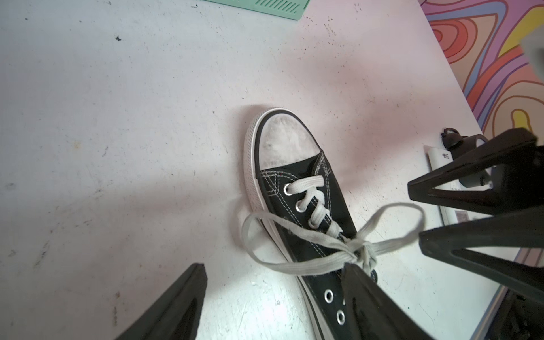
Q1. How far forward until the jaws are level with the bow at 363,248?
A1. Close to 4.3 cm.

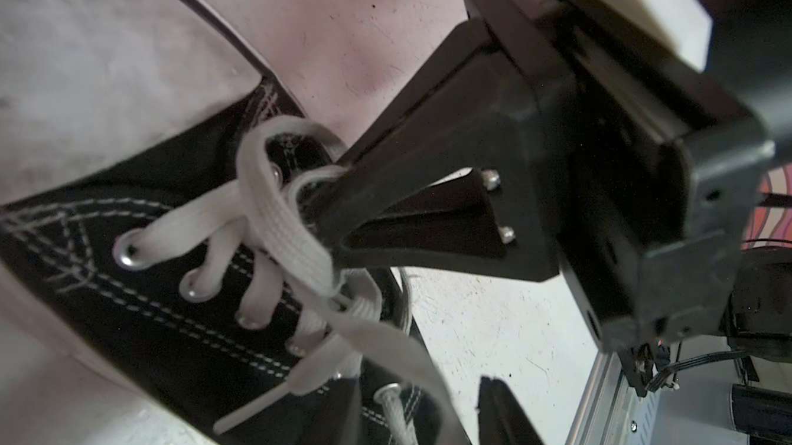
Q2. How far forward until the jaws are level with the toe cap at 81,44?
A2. Close to 2.8 cm.

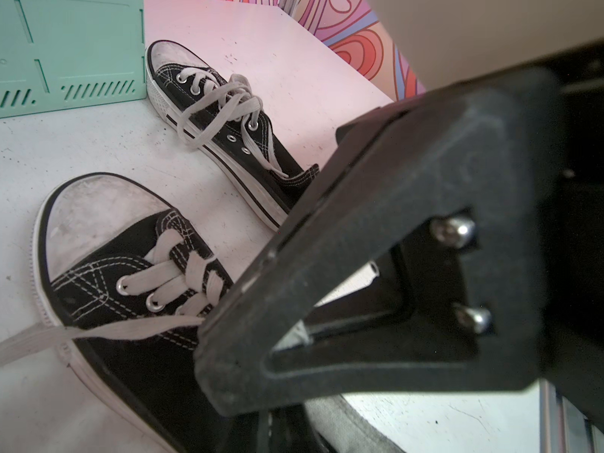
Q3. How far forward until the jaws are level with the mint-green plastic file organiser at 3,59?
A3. Close to 14.0 cm.

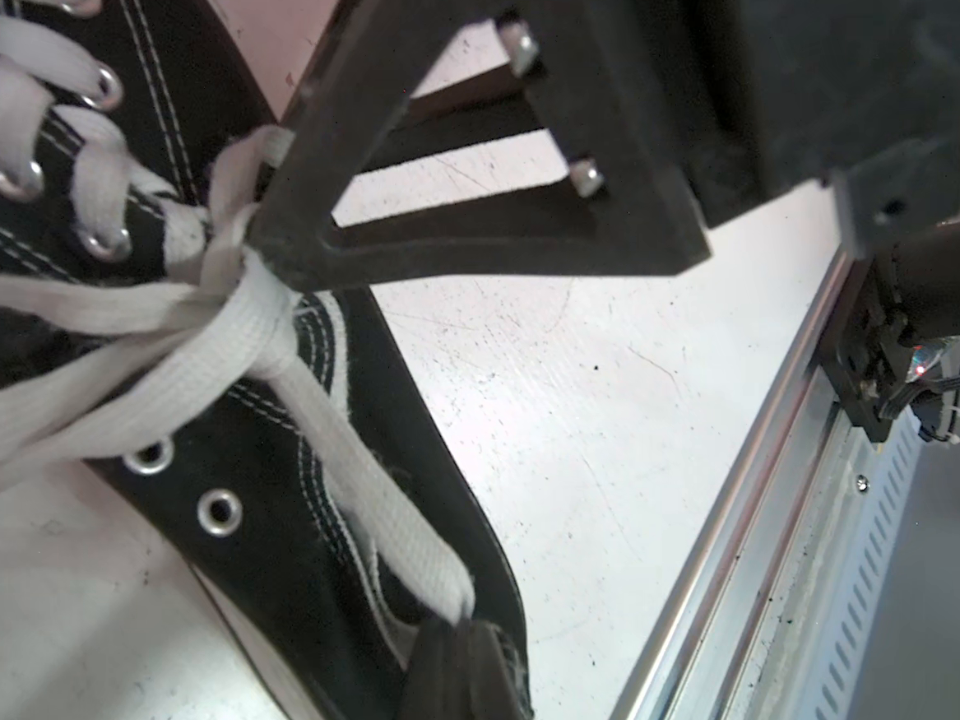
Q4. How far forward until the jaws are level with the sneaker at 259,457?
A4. Close to 2.9 cm.

